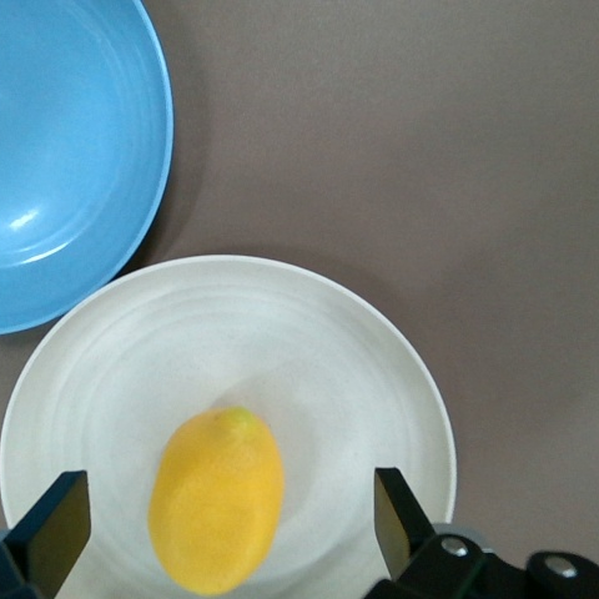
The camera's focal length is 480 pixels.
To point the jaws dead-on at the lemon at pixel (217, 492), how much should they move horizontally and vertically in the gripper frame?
Shift 1 centimeter left and 3 centimeters down.
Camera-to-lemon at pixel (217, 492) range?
Maybe 21 centimeters.
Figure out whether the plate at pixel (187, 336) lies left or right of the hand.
Left!
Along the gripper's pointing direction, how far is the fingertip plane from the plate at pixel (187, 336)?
9 centimeters more.
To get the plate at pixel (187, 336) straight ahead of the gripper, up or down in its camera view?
Move the hand up.
